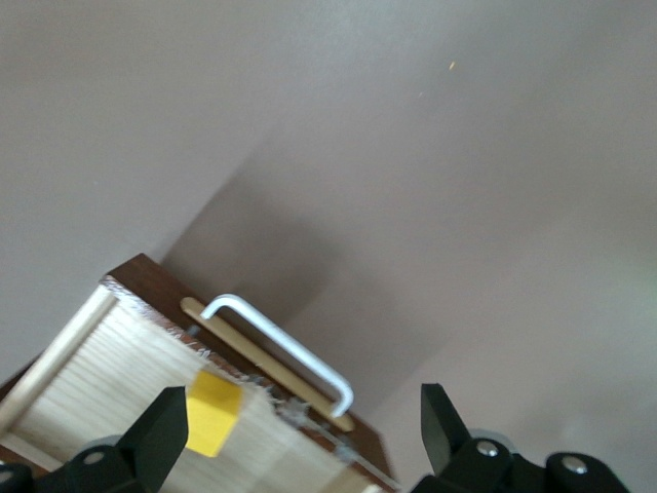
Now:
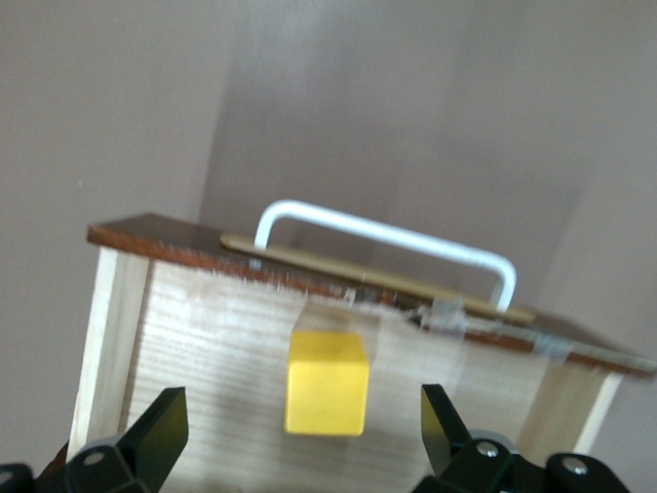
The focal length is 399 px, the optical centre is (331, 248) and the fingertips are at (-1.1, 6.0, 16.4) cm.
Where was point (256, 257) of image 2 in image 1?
[197, 324]
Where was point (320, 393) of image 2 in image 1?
[198, 423]
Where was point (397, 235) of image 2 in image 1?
[291, 346]
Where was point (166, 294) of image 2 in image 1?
[127, 310]
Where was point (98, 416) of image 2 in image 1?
[41, 376]
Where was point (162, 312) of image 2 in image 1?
[117, 320]
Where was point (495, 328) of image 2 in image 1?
[319, 429]
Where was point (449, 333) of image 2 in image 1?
[289, 422]
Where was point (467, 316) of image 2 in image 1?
[305, 416]
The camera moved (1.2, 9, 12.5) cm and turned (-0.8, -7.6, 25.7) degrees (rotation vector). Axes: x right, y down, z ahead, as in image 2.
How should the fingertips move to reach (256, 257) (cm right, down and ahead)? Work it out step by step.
Same point in image 1: (197, 324)
Lens distortion: small
With the camera's turn undone = (197, 324) rotated by (0.8, 7.6, -25.7) degrees = (295, 354)
Disparity in y = 354 - 257 = 97 px
Pixels from centre = 354 - 248 = 106 px
Depth = (focal length * move down - pixels from centre * move ahead) / disparity = (399 * 9 - 106 * 12.5) / 97 = (3591 - 1325) / 97 = 2266 / 97 = 23.4 cm
Right of the camera = (x - centre x) * depth / focal length = (256 - 331) * 23.4 / 399 = -4.4 cm
Down from the camera = (y - centre y) * depth / focal length = (257 - 248) * 23.4 / 399 = 0.5 cm
From the fingertips = (right, down, depth) - fingertips = (-4.4, 0.5, 23.4) - (-1.1, 6.0, 16.4) = (-3.3, -5.5, 7.0) cm
Would the fingertips close on that exact spot? no
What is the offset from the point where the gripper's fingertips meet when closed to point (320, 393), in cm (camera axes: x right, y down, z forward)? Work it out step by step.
Same point in image 1: (198, 423)
Lens distortion: small
With the camera's turn undone = (198, 423) rotated by (0.8, 7.6, -25.7) degrees = (338, 441)
Disparity in y = 441 - 393 = 48 px
Pixels from centre = 441 - 248 = 193 px
Depth = (focal length * move down - pixels from centre * move ahead) / disparity = (399 * 9 - 193 * 12.5) / 48 = (3591 - 2412.5) / 48 = 1178.5 / 48 = 24.6 cm
Right of the camera = (x - centre x) * depth / focal length = (320 - 331) * 24.6 / 399 = -0.7 cm
Down from the camera = (y - centre y) * depth / focal length = (393 - 248) * 24.6 / 399 = 8.9 cm
From the fingertips = (right, down, depth) - fingertips = (-0.7, 8.9, 24.6) - (-1.1, 6.0, 16.4) = (0.4, 2.9, 8.2) cm
Would the fingertips close on that exact spot? no
